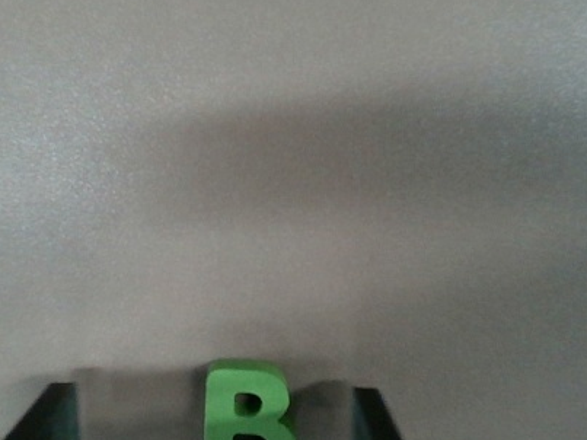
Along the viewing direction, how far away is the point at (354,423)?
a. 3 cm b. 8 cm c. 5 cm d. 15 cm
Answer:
d
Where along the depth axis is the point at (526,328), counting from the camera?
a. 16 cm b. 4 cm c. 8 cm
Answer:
a
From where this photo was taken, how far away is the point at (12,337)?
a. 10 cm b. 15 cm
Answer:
b
